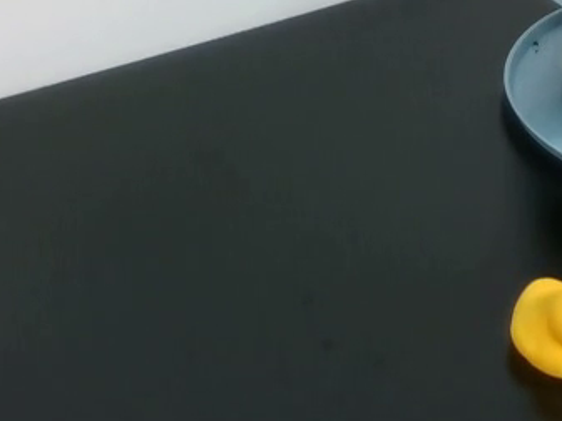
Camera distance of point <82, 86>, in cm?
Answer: It's 64.4 centimetres away.
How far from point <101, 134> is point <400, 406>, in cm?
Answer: That's roughly 25.9 centimetres.
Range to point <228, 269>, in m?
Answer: Roughly 0.521 metres from the viewpoint.
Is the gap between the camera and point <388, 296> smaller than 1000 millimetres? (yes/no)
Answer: Yes
